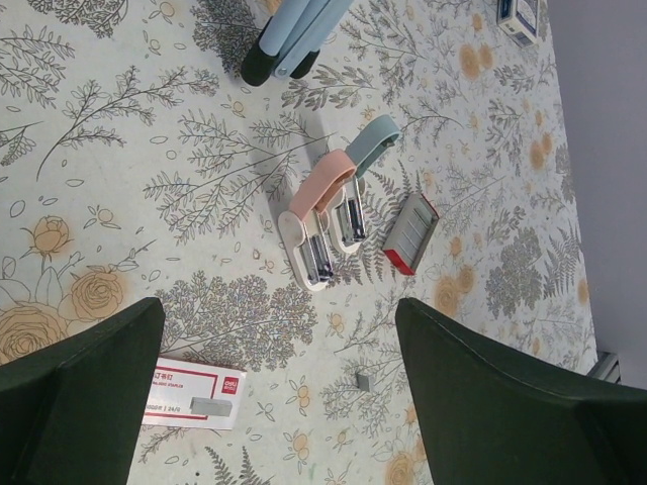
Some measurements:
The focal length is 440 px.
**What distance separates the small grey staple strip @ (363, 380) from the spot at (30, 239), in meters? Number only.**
0.261

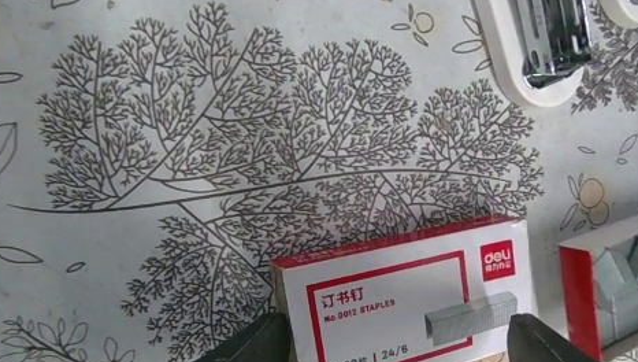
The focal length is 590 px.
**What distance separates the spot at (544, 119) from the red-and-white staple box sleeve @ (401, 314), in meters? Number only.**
0.076

